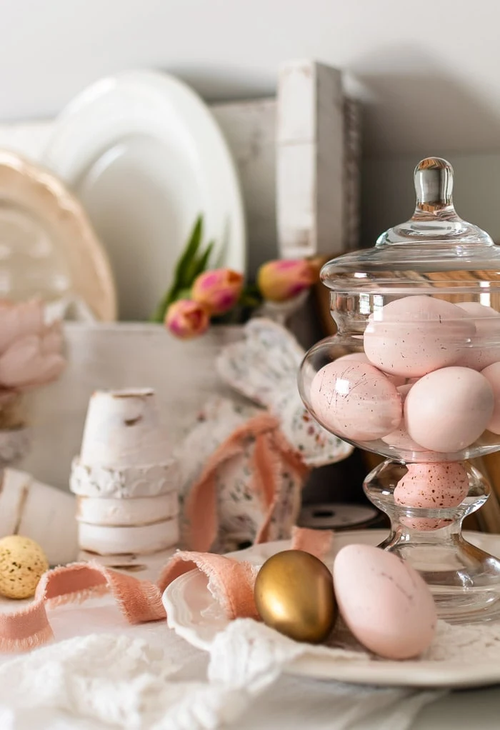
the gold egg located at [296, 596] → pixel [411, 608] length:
6 centimetres.
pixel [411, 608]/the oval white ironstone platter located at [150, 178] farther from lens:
The oval white ironstone platter located at [150, 178].
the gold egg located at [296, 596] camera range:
67 centimetres.
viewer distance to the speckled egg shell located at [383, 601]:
65 centimetres.
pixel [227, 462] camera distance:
91 centimetres.
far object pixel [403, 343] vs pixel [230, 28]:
Pixel [230, 28].
